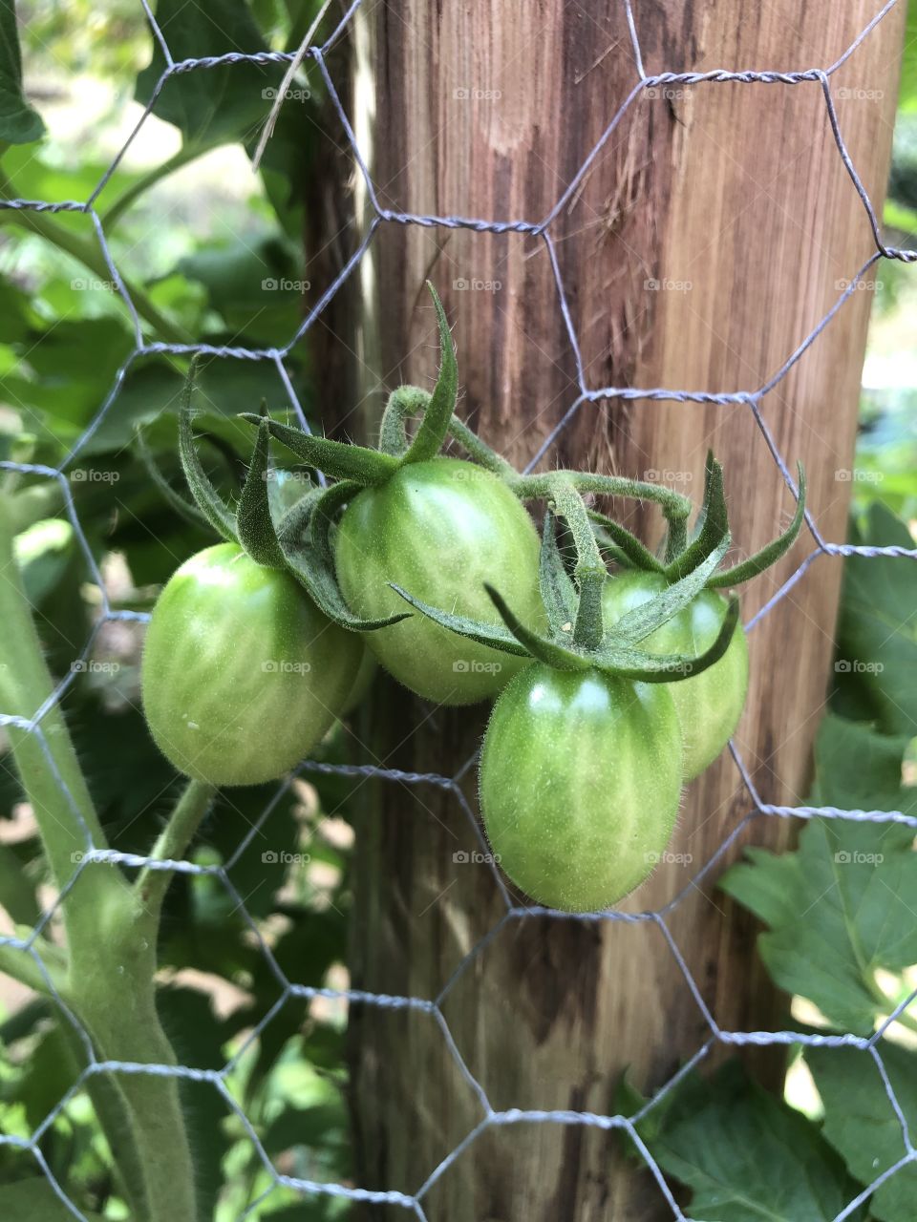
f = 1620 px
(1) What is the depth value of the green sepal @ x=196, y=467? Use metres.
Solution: The depth is 0.260 metres.
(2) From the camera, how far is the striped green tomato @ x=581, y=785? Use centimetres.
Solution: That's 23.3 centimetres.
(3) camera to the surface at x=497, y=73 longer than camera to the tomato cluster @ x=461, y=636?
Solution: Yep
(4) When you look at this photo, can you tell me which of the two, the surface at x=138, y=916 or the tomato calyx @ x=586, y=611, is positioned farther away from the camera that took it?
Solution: the surface at x=138, y=916
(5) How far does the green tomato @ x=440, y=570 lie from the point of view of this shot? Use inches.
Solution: Around 9.6 inches.
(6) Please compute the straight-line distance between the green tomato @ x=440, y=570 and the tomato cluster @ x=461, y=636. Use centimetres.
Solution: They're about 1.0 centimetres apart.
